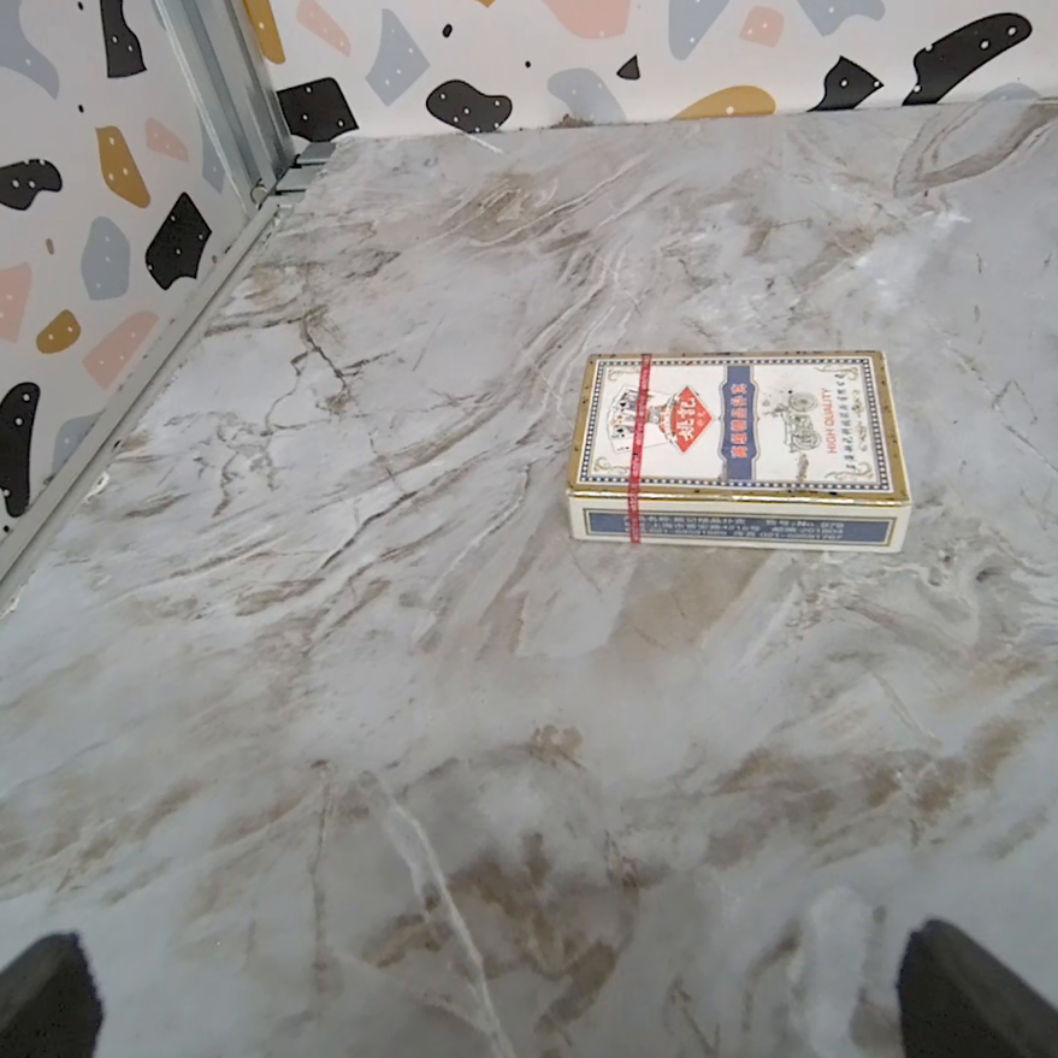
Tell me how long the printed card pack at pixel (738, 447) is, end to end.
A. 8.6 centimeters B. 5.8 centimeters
A. 8.6 centimeters
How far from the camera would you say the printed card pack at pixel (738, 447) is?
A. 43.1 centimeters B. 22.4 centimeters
B. 22.4 centimeters
